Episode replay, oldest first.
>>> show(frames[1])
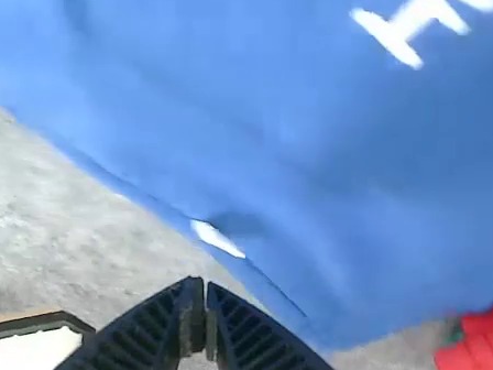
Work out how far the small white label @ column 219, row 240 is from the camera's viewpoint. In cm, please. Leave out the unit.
19.2
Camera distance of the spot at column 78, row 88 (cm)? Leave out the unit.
16.1
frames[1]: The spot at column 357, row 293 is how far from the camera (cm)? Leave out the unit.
19.8
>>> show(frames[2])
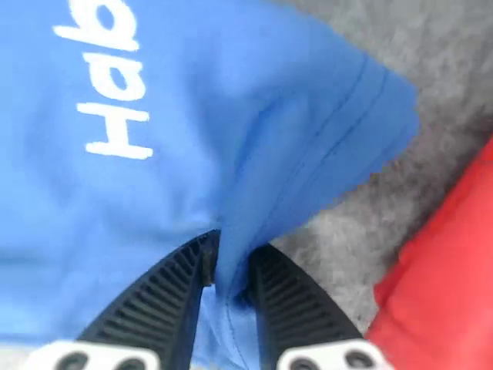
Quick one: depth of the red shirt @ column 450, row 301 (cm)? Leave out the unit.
9.8
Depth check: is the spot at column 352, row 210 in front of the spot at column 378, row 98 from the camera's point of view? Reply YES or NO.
NO
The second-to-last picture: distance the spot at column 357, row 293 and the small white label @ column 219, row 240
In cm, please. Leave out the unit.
5.9
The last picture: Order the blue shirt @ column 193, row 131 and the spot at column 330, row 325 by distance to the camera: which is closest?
spot at column 330, row 325
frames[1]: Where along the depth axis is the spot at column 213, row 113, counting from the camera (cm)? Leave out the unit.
16.0
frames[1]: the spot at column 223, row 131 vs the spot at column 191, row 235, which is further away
spot at column 191, row 235
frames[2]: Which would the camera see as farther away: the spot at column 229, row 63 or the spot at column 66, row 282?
spot at column 66, row 282
